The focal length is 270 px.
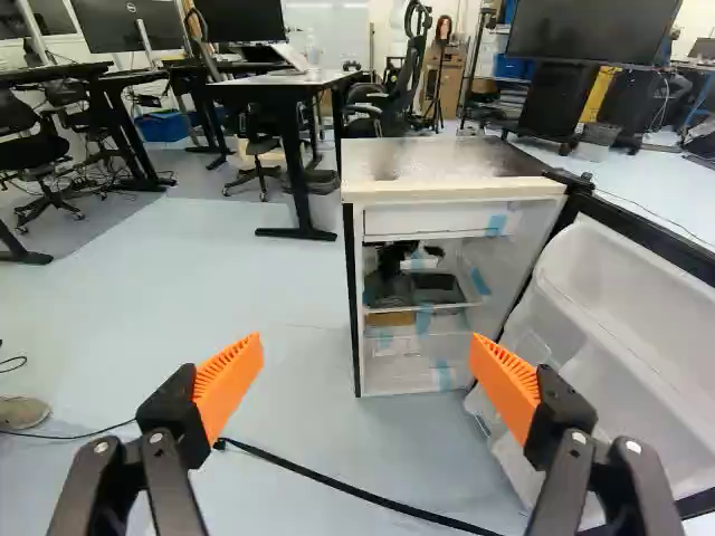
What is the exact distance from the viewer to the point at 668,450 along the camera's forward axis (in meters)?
0.371

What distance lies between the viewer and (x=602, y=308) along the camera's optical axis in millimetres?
458

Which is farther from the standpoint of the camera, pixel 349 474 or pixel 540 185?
pixel 349 474

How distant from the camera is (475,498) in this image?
0.750m

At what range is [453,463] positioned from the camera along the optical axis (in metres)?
0.816

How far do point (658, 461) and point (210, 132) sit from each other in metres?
4.553

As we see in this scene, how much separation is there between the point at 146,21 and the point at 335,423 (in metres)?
2.846

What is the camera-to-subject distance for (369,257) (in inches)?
35.63

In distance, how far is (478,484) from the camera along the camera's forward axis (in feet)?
2.546

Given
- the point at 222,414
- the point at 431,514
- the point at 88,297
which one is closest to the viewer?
the point at 222,414

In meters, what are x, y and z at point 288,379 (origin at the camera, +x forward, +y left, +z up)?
(1.028, 0.309, -0.378)

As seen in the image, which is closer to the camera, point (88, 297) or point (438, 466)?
point (438, 466)

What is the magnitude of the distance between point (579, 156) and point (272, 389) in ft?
13.656

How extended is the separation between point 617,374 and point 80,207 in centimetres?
355.5

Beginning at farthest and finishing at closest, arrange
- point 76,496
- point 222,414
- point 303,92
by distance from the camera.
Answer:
point 303,92
point 222,414
point 76,496

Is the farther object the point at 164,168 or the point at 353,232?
the point at 164,168

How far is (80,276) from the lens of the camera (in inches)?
59.79

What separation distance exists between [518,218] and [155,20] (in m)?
2.786

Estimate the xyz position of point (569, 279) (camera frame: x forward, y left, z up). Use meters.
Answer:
(0.506, -0.382, 0.003)

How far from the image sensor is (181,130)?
163.94 inches

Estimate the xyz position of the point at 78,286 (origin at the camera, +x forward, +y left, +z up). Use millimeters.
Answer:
(1450, 1627, -27)

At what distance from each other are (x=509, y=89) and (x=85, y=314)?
528.0 cm

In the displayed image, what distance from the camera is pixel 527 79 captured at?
359.7cm
